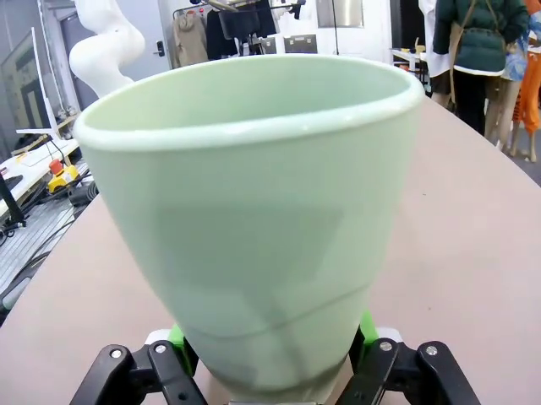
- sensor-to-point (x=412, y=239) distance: 24.2cm
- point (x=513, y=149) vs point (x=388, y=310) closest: point (x=388, y=310)
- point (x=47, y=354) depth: 17.9cm
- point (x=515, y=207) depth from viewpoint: 25.5cm
